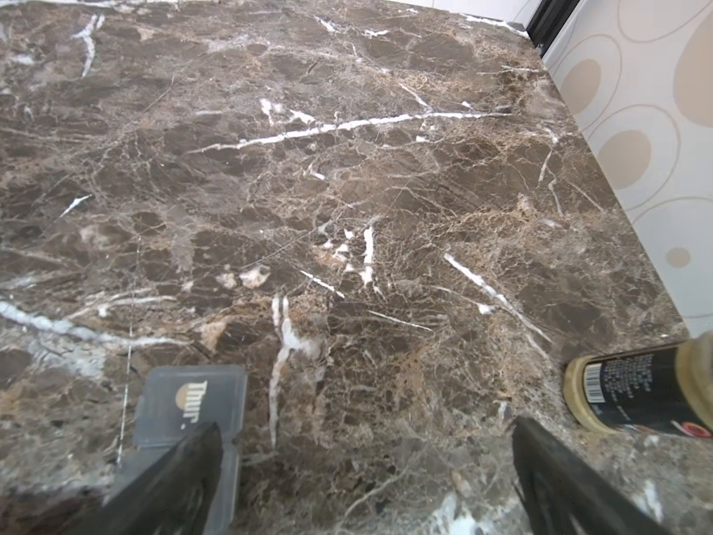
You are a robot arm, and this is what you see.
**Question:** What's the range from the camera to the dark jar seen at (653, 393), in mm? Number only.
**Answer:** 128

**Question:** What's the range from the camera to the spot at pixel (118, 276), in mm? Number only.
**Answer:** 166

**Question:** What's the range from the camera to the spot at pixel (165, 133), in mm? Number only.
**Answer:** 210

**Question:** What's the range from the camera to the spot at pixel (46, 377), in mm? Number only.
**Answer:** 142

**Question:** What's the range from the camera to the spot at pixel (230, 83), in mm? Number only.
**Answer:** 239

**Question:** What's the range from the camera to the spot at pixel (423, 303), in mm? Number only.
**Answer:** 187

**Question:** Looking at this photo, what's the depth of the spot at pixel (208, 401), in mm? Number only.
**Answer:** 128

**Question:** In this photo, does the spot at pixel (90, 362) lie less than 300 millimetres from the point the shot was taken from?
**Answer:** Yep.

